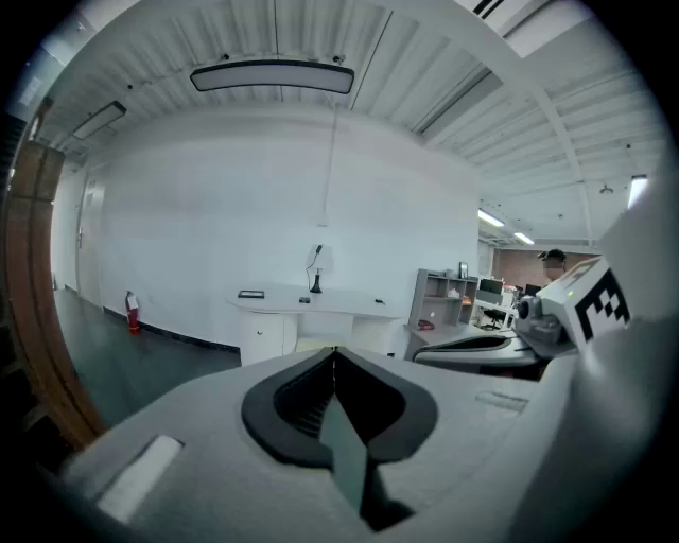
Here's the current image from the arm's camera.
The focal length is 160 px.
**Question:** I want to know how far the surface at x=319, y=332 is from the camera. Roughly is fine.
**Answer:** 145cm.

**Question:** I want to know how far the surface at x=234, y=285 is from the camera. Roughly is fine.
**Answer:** 128cm.

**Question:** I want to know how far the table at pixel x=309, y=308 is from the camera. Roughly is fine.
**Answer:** 88cm.

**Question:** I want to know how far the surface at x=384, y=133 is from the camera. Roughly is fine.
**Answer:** 137cm.

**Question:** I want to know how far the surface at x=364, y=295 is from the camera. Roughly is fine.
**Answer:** 134cm.

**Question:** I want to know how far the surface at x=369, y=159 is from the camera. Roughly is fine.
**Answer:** 137cm.

